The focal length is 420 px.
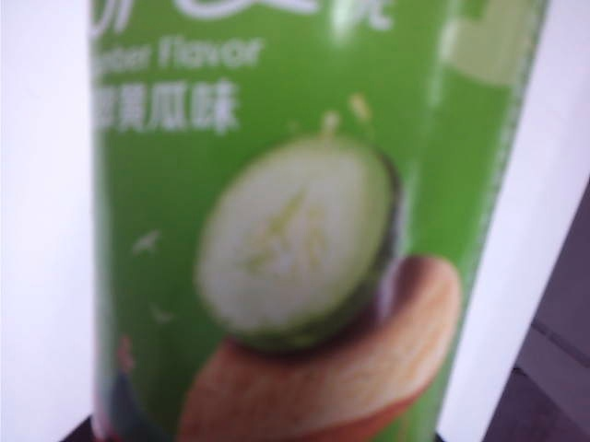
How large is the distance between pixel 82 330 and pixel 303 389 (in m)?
0.214

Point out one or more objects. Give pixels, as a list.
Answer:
- tub [295, 230]

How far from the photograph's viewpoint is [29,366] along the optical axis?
22.2 cm

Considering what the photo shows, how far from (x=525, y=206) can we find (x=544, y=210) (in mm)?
12

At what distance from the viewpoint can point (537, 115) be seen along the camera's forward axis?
0.777 feet

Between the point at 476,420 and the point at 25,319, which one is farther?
the point at 476,420

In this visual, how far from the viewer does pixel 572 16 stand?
22.9 cm

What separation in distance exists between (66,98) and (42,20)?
39mm

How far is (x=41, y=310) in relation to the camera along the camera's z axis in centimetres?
22.0

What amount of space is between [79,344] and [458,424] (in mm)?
223

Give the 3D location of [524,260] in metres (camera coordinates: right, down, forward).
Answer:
(0.130, 0.022, 0.247)

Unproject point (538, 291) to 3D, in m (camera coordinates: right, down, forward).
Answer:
(0.140, 0.041, 0.250)

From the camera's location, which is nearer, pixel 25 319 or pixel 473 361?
pixel 25 319

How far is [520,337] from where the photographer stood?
252mm

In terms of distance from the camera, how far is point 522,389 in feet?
3.133

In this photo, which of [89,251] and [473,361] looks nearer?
[89,251]

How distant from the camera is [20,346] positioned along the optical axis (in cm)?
22.0

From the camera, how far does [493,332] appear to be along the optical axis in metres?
0.250
